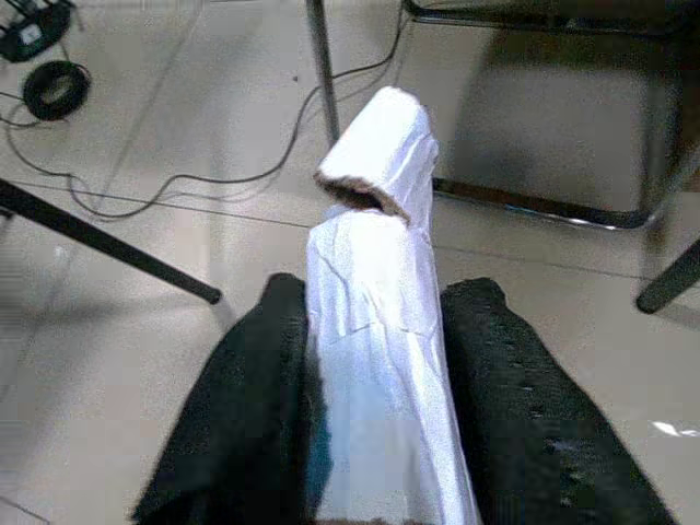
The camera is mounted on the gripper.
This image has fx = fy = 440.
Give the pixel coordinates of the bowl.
Not visible
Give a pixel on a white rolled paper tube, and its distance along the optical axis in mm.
(377, 219), 80 mm
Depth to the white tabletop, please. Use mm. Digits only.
White tabletop not visible
